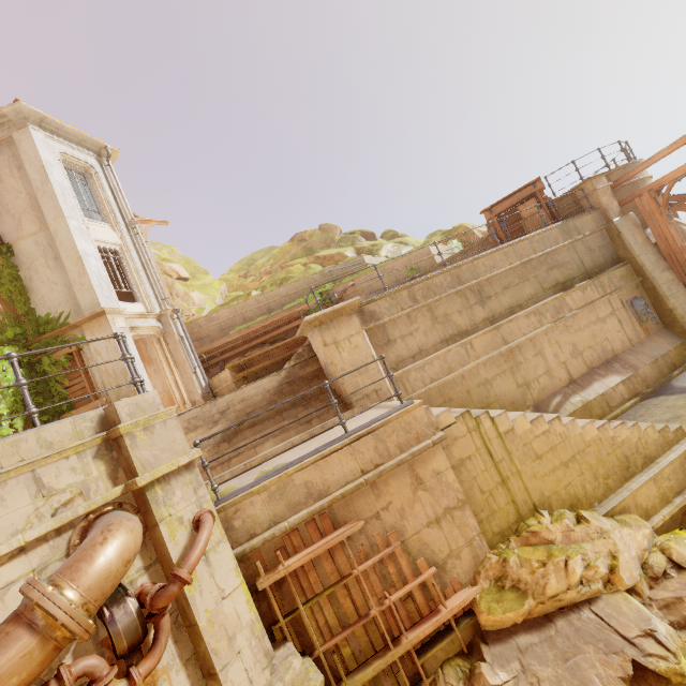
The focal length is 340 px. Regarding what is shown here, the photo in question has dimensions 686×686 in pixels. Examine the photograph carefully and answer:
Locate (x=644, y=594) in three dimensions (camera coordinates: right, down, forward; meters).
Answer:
(5.00, 4.17, 5.69)

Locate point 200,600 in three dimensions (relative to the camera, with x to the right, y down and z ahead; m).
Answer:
(-1.71, 3.10, 4.12)

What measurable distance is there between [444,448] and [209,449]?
525 cm

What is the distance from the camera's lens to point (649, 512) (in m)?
6.71

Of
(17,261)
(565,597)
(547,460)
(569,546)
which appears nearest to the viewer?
(565,597)

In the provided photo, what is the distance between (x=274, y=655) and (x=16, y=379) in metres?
4.71

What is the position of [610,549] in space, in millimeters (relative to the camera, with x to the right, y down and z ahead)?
(4611, 3558, 5914)

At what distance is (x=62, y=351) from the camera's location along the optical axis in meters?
12.2

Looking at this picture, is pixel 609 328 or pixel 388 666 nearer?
pixel 388 666

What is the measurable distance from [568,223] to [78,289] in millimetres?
17451

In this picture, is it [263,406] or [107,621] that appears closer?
[107,621]

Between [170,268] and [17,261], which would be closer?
[17,261]

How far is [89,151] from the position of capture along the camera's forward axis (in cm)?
1523

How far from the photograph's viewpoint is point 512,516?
622 cm

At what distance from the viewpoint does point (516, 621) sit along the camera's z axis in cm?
539

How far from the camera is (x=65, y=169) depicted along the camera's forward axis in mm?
14352

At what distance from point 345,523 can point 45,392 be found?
40.7ft

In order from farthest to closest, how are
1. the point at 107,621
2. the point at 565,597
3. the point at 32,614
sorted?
the point at 565,597, the point at 107,621, the point at 32,614

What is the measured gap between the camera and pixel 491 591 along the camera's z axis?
5641 millimetres

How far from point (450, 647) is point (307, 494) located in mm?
3293

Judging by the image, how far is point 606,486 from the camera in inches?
267

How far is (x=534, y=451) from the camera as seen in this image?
6559 mm

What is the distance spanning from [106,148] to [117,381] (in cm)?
1115
